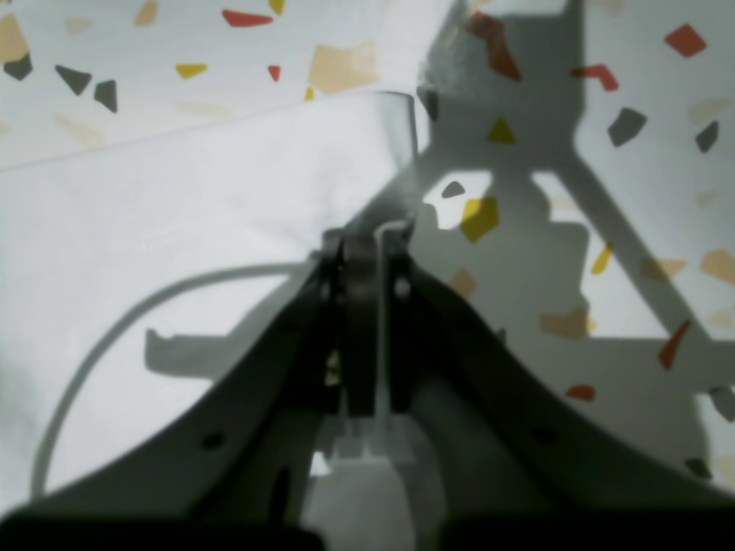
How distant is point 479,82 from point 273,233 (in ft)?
0.263

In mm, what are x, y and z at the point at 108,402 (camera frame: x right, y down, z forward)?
(-91, 45, 148)

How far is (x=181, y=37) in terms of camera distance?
128 mm

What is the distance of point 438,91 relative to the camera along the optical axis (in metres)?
0.130

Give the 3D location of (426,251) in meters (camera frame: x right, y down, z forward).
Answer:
(0.019, -0.008, 0.139)

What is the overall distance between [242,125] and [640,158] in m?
0.126

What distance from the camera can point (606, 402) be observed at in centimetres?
14.6

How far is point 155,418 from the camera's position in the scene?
0.149 meters

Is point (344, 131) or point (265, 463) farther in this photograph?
point (344, 131)

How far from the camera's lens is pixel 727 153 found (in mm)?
130

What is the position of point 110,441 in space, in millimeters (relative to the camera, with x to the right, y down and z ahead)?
(-92, 59, 151)

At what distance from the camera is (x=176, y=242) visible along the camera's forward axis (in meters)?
0.138

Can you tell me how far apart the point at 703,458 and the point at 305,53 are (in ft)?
0.641

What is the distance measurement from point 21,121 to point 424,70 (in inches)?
5.04

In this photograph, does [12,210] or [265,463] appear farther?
[12,210]

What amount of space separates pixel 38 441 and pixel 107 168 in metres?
0.103

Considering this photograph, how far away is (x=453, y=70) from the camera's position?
0.129 metres

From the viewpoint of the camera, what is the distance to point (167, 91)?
0.429 ft

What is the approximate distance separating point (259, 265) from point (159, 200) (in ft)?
0.123

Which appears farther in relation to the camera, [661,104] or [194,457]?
[661,104]

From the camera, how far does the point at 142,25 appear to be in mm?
128
